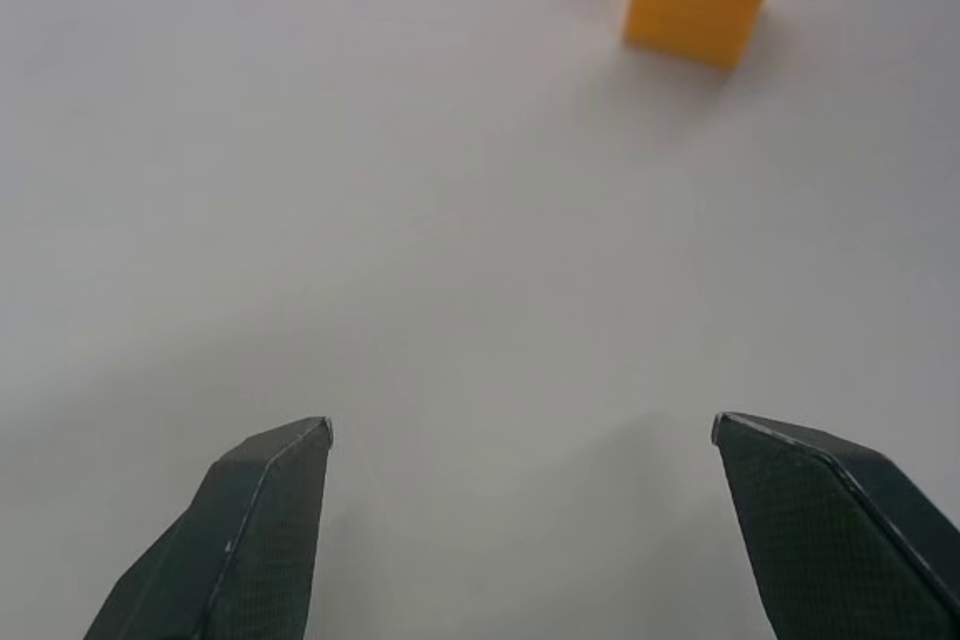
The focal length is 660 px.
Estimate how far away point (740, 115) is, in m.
0.153
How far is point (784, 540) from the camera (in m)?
0.081
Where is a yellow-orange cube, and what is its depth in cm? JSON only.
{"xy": [702, 24], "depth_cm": 16.1}
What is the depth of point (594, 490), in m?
0.110
